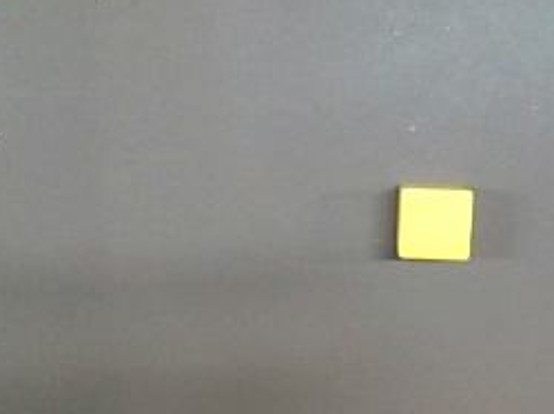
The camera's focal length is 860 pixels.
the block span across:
5.5 cm
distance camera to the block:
61.5 cm
